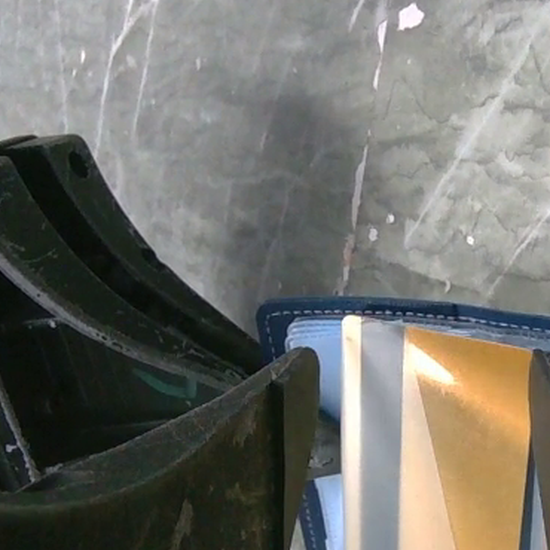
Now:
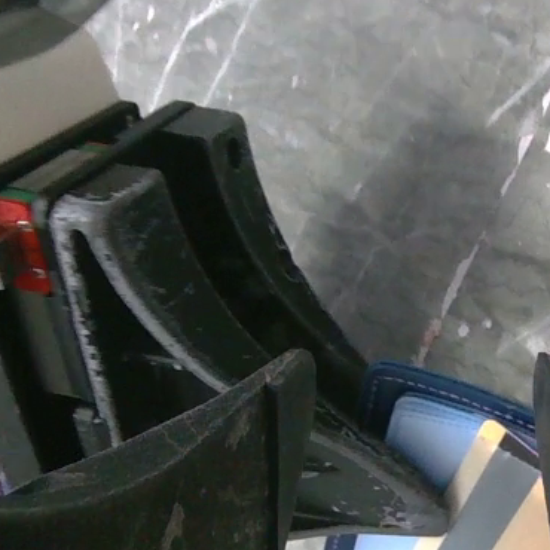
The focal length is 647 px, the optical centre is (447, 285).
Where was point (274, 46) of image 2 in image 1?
[177, 39]
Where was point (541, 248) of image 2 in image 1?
[417, 124]
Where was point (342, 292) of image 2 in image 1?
[271, 243]
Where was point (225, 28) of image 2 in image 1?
[138, 41]
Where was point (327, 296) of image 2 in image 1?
[259, 252]
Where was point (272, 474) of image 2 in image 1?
on the gripper
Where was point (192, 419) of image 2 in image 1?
on the gripper
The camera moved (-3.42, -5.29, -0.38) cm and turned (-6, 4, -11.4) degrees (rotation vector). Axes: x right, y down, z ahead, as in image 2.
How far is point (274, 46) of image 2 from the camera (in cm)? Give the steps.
In image 1: (177, 39)
Lens distortion: small
Corrected for the turn = (177, 39) rotated by (6, -4, 11.4) degrees = (173, -109)
Shift in y = -109 - 46 = -155 px
Pixels from centre = -109 - 285 = -394 px
Depth = (focal length * move down - pixels from centre * move ahead) / shift = (647 * (-5.29) - (-394) * (-0.38)) / (-155) = (-3422.63 - 149.72) / (-155) = -3572.35 / (-155) = 23.0 cm
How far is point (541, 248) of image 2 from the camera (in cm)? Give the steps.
In image 1: (417, 124)
Lens distortion: small
Corrected for the turn = (417, 124) rotated by (6, -4, 11.4) degrees = (411, 42)
Shift in y = 42 - 248 = -206 px
Pixels from centre = 42 - 285 = -243 px
Depth = (focal length * move down - pixels from centre * move ahead) / shift = (647 * (-5.29) - (-243) * (-0.38)) / (-206) = (-3422.63 - 92.34) / (-206) = -3514.97 / (-206) = 17.1 cm
